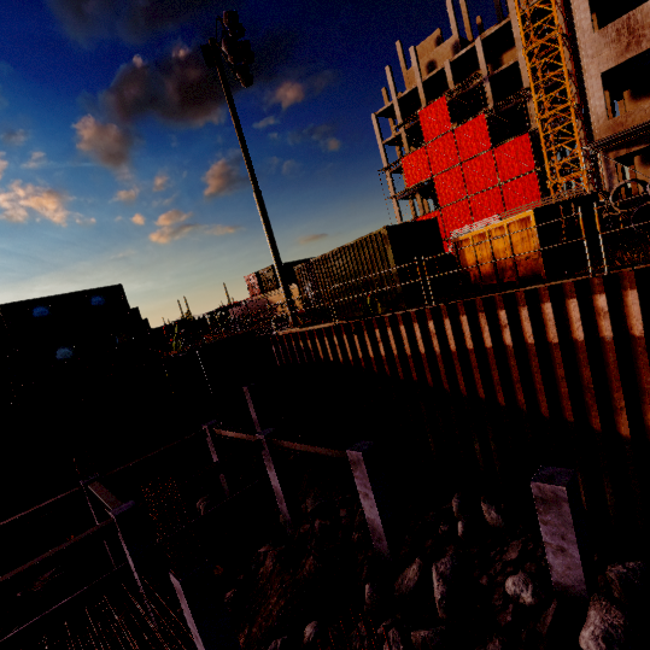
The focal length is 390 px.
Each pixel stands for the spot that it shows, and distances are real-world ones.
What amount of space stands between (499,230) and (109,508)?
1466cm

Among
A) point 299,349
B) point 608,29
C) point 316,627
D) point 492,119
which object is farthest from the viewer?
point 492,119

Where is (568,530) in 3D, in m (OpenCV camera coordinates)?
(4.35, 3.65, 6.44)

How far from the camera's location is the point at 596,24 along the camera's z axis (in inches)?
827

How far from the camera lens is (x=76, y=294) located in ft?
78.0

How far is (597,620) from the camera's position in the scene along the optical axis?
19.2ft

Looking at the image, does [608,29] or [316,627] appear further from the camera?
[608,29]

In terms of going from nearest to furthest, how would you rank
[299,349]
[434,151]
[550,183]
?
1. [299,349]
2. [550,183]
3. [434,151]

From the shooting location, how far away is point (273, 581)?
12376 millimetres

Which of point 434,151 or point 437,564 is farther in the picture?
point 434,151

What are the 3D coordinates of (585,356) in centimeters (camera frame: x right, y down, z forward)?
(548, 67, 778)

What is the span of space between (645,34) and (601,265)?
53.9 ft

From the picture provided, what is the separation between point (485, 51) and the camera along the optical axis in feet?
153

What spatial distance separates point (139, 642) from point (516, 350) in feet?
46.5

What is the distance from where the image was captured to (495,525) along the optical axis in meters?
9.35

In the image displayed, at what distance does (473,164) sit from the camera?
45.5 meters

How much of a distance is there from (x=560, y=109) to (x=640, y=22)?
42.1ft

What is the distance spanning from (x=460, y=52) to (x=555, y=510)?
177ft

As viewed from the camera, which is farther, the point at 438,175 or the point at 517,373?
the point at 438,175

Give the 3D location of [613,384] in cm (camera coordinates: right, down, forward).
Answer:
(594, 122, 755)

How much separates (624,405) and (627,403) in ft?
0.26

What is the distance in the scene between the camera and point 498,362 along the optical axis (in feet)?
30.4

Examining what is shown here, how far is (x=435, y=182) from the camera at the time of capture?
4951 centimetres
